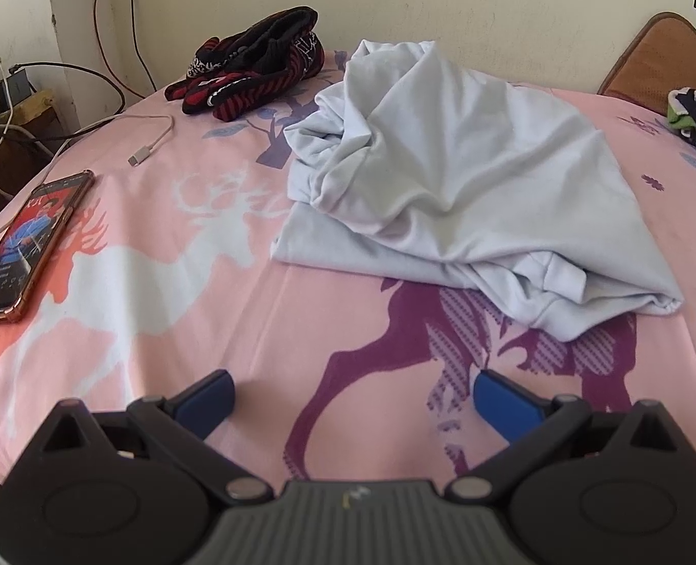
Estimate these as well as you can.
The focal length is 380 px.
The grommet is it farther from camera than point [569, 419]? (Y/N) The camera can't see the grommet from here.
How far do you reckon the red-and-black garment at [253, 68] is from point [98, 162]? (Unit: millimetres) The distance from the red-and-black garment at [253, 68] to point [98, 162] is 195 millimetres.
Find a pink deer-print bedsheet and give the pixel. [196, 303]
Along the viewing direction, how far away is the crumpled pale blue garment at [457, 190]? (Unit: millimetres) The picture puts the crumpled pale blue garment at [457, 190] at a depth of 212 millimetres.
